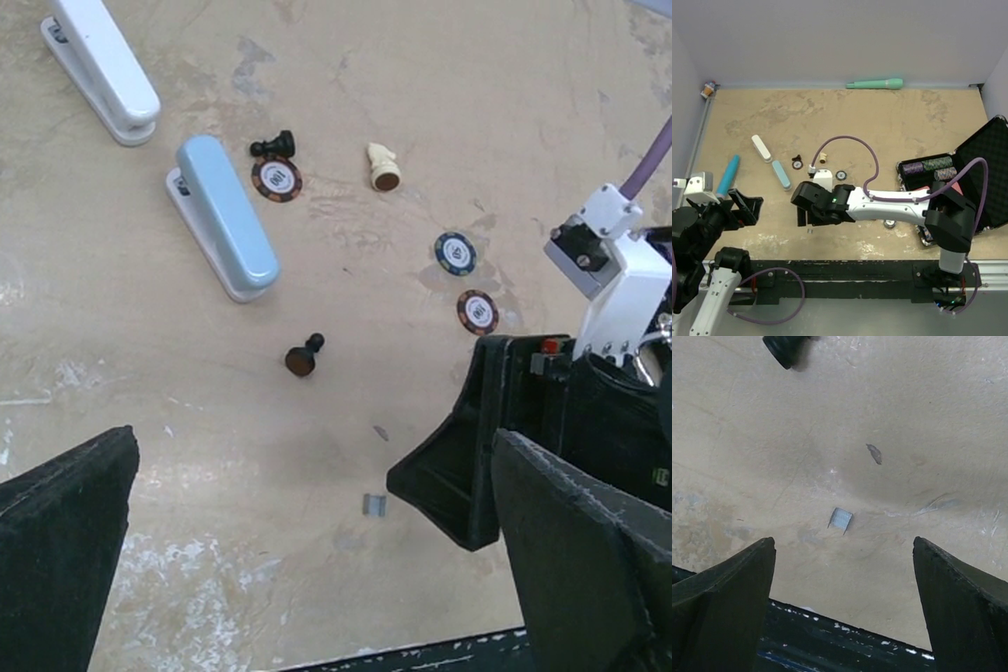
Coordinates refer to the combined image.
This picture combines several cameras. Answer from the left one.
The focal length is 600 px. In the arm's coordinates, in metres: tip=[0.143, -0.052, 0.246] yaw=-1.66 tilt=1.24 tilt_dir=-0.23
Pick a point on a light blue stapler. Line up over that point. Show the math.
Light blue stapler: at (225, 216)
Spot straight below the gripper: (168, 517)
Error right in the picture ≈ 0.009 m
Error up in the picture ≈ 0.180 m
Picture right, in the arm's axes = (cos(yaw), sin(yaw)) = (cos(-1.66), sin(-1.66)) = (-0.089, -0.996)
Picture up, in the arm's axes = (-sin(yaw), cos(yaw)) = (0.996, -0.089)
Move = error right × picture right + error up × picture up = 0.009 × (-0.089, -0.996) + 0.180 × (0.996, -0.089) = (0.178, -0.025) m
Goal = tip + move = (0.143, -0.052) + (0.178, -0.025) = (0.321, -0.077) m
Distance to move = √(0.178² + (-0.025)²) = 0.180 m
Lined up before moving (within 0.02 m)? 0.180 ≥ 0.02, so no
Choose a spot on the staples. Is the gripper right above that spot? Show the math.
Staples: at (375, 505)
Spot straight below the gripper: (168, 517)
Error right in the picture ≈ 0.136 m
Error up in the picture ≈ 0.013 m
Picture right, in the arm's axes = (cos(yaw), sin(yaw)) = (cos(-1.66), sin(-1.66)) = (-0.089, -0.996)
Picture up, in the arm's axes = (-sin(yaw), cos(yaw)) = (0.996, -0.089)
Move = error right × picture right + error up × picture up = 0.136 × (-0.089, -0.996) + 0.013 × (0.996, -0.089) = (0.001, -0.137) m
Goal = tip + move = (0.143, -0.052) + (0.001, -0.137) = (0.144, -0.189) m
Distance to move = √(0.001² + (-0.137)²) = 0.137 m
Lined up (within 0.02 m)? 0.137 ≥ 0.02, so no
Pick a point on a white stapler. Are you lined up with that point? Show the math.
White stapler: at (101, 66)
Spot straight below the gripper: (168, 517)
Error right in the picture ≈ -0.077 m
Error up in the picture ≈ 0.266 m
Picture right, in the arm's axes = (cos(yaw), sin(yaw)) = (cos(-1.66), sin(-1.66)) = (-0.089, -0.996)
Picture up, in the arm's axes = (-sin(yaw), cos(yaw)) = (0.996, -0.089)
Move = error right × picture right + error up × picture up = -0.077 × (-0.089, -0.996) + 0.266 × (0.996, -0.089) = (0.272, 0.053) m
Goal = tip + move = (0.143, -0.052) + (0.272, 0.053) = (0.415, 0.001) m
Distance to move = √(0.272² + 0.053²) = 0.277 m
Lined up (within 0.02 m)? 0.277 ≥ 0.02, so no
